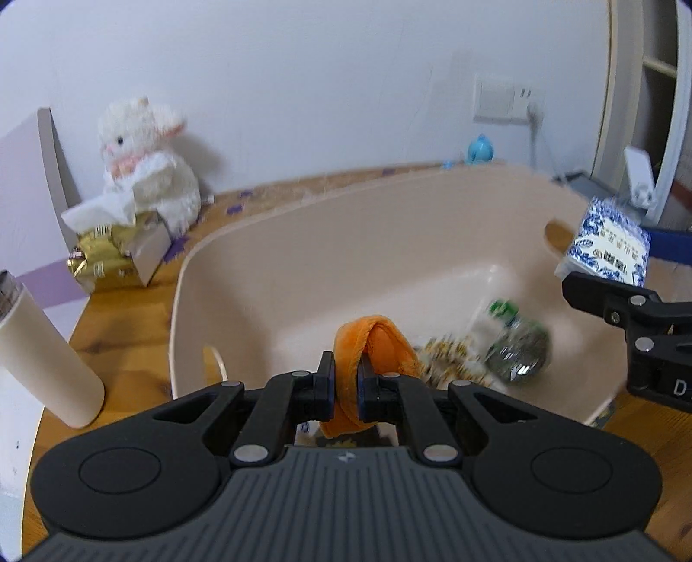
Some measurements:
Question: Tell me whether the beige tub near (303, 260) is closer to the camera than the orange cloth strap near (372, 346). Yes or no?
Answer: no

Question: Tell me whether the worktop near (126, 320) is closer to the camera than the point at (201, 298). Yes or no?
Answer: no

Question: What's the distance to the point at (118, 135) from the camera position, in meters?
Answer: Looks like 0.335 meters.

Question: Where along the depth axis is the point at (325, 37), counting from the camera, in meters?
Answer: Estimated at 0.393 meters.

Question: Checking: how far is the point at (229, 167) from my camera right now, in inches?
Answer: About 20.1 inches.

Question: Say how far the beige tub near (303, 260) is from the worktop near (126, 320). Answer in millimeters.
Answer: Roughly 243 millimeters in a straight line.

